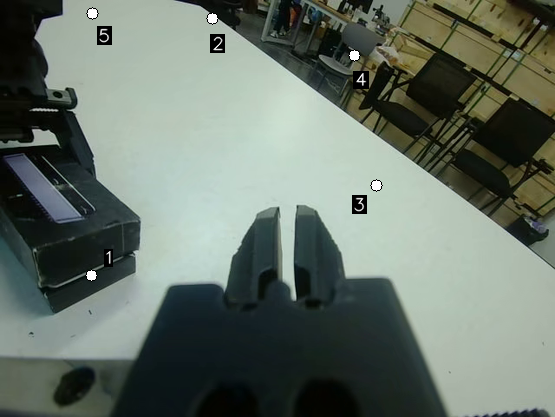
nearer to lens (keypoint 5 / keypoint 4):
keypoint 5
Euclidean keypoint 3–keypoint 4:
272.3 cm
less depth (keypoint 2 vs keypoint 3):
keypoint 3
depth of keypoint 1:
15.0 cm
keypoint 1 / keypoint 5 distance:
55.5 cm
